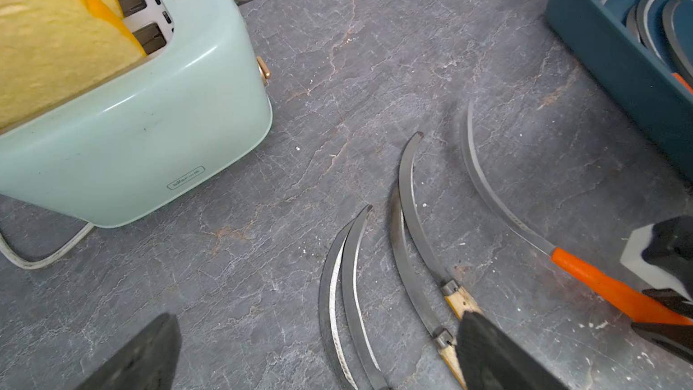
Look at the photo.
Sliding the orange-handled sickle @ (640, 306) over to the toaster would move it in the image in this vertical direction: up.
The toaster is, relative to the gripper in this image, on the left.
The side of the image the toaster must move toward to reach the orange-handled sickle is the right.
